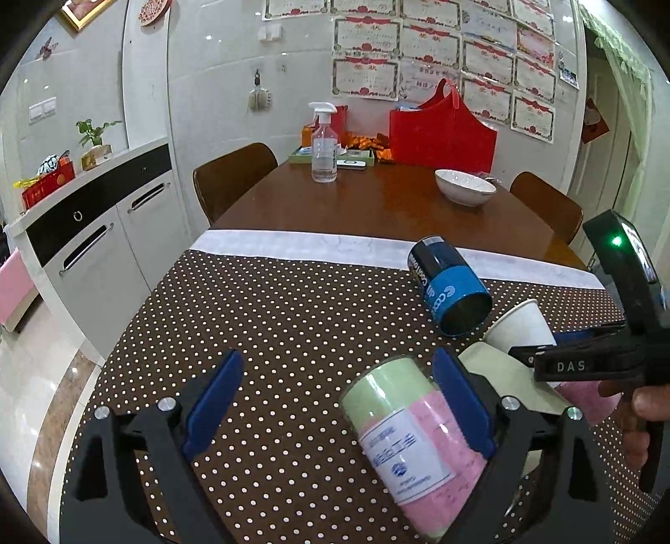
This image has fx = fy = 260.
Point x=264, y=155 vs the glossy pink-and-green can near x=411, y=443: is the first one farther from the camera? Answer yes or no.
Yes
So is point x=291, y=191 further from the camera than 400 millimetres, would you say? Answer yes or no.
Yes
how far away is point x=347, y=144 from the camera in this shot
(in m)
0.914 metres
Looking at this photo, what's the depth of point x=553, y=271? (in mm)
360 millimetres
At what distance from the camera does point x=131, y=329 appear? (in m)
0.239 metres
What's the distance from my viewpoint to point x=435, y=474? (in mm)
103 millimetres
